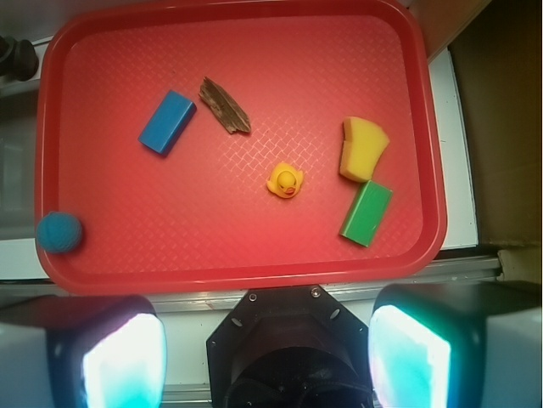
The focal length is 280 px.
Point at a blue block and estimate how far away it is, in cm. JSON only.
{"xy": [167, 122], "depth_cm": 27.8}
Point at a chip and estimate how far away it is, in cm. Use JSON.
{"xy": [226, 106], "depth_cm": 28.3}
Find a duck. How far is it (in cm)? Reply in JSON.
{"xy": [286, 181], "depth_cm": 27.2}
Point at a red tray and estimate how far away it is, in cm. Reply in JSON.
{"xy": [238, 275], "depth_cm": 26.8}
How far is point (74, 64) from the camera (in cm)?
29.4
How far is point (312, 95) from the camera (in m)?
0.291
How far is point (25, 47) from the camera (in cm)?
30.0
